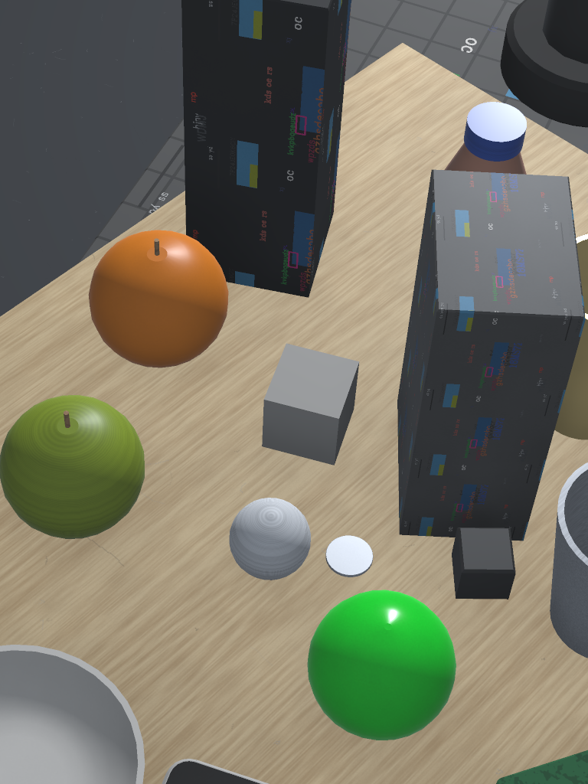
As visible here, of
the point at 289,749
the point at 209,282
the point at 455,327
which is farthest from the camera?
the point at 209,282

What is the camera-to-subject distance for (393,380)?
84.3 cm

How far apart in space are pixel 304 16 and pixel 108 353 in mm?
223

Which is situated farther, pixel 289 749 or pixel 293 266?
pixel 293 266

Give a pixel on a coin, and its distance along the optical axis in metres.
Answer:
[349, 556], 0.767 metres

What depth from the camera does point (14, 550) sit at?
764 mm

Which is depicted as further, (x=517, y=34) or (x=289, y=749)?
(x=517, y=34)

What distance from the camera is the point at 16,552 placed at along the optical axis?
0.763 m

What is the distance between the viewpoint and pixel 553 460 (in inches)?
31.99

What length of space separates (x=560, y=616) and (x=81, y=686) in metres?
0.226

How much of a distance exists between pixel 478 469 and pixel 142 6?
5.446ft

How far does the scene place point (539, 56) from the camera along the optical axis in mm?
971

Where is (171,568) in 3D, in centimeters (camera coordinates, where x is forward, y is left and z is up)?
(76.1, 6.0, -8.7)

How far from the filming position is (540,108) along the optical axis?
38.61 inches

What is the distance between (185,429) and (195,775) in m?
0.200

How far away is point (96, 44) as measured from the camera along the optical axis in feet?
7.187

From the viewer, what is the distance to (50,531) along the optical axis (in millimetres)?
742

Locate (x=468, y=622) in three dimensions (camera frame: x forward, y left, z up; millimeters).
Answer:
(749, -85, -112)
